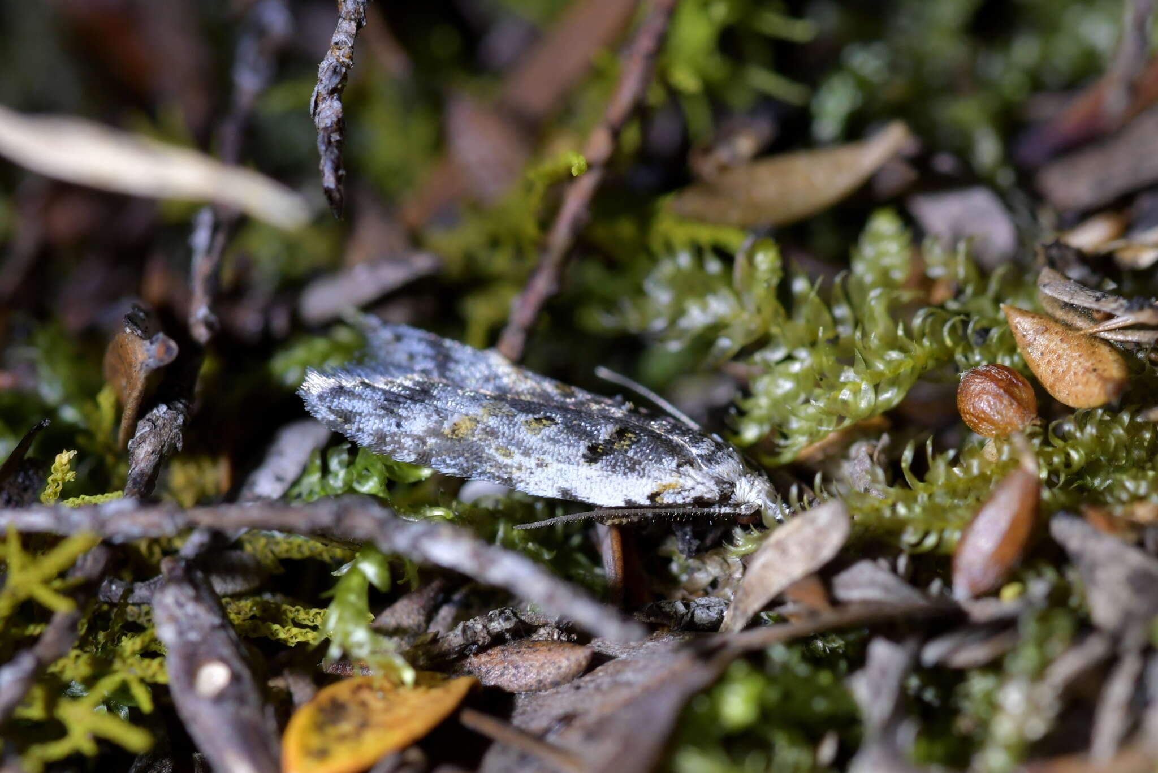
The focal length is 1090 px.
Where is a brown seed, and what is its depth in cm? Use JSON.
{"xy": [997, 533], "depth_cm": 2.3}
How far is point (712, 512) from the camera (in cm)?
2.6
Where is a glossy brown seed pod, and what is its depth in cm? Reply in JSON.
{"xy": [1068, 359], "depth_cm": 2.5}
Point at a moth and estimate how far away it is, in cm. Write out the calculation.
Position in the image: (528, 432)
Opposite edges: (309, 370), (778, 505)
Size in pixels = √((778 − 309)² + (505 − 370)²) = 488 px
True size ≈ 1.2 cm
Distance = focal length × true size ÷ size in pixels = 1090 × 1.2 ÷ 488 = 2.7 cm
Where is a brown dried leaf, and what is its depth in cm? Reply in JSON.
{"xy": [790, 183], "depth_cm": 3.5}
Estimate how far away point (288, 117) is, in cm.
4.3
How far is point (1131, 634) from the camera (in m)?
0.020
